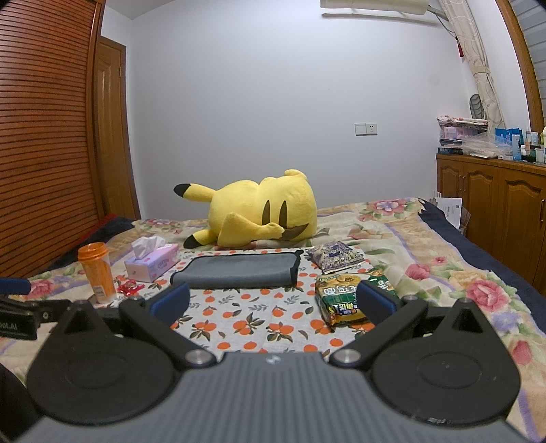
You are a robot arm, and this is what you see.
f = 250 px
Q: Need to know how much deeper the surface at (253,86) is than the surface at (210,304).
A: Around 123.5 cm, I think.
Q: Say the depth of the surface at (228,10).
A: The camera is 154.5 cm from the surface at (228,10).
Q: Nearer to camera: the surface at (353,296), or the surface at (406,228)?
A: I'd say the surface at (353,296).
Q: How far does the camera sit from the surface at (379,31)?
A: About 146.4 cm from the camera.
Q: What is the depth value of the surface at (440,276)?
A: The depth is 50.4 cm.
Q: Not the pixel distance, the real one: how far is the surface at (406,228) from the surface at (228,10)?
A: I get 214.1 cm.
